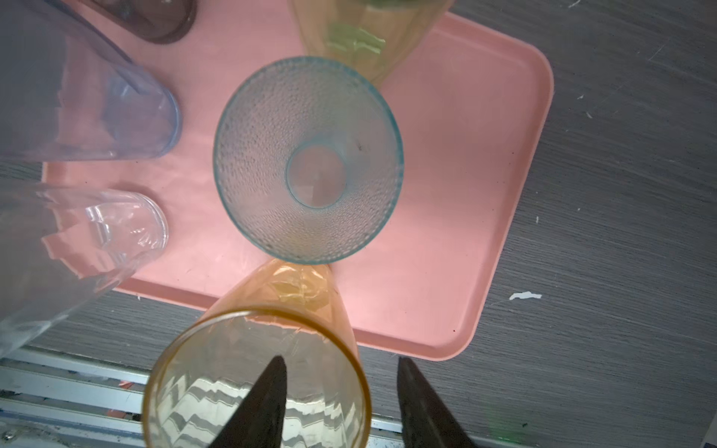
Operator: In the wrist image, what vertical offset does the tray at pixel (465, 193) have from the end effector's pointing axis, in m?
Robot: 0.009 up
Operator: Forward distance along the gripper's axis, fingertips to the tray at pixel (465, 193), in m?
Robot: 0.154
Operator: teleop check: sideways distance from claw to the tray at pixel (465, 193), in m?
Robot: 0.115 to the right
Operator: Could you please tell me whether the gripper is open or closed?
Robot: It is open.
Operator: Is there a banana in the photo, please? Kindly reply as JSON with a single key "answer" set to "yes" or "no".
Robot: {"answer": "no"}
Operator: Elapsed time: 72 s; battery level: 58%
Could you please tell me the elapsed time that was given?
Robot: 72 s
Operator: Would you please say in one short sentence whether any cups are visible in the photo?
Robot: Yes, several cups are visible.
